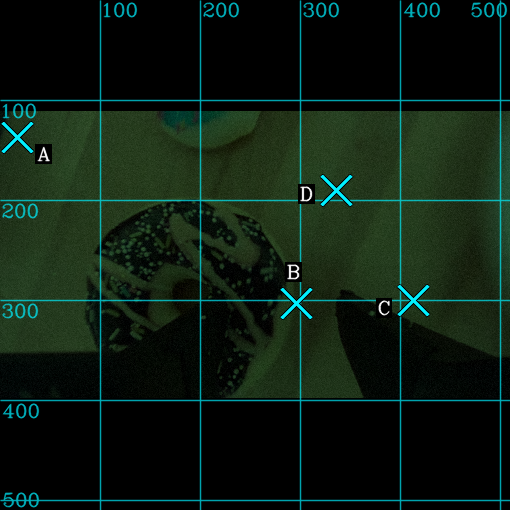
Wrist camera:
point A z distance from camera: 12.7 cm
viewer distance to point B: 11.6 cm
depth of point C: 11.1 cm
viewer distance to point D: 11.4 cm
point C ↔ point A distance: 20.2 cm
